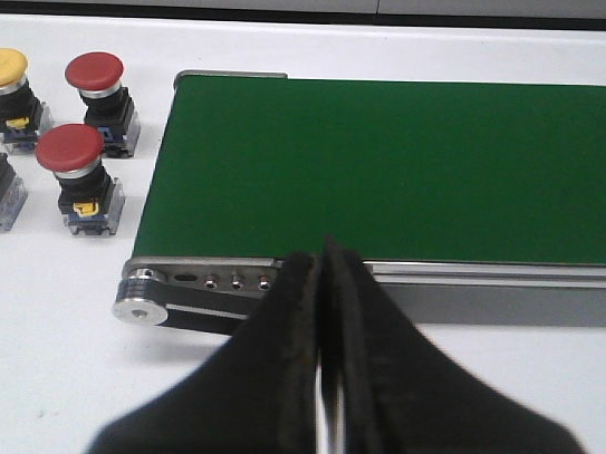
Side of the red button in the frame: left.
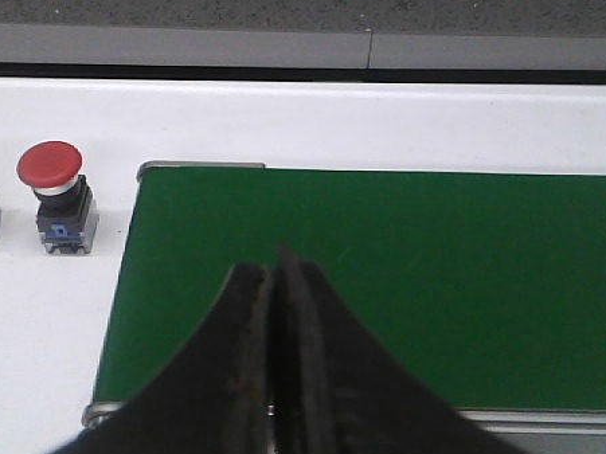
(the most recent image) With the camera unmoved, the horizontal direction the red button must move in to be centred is right.
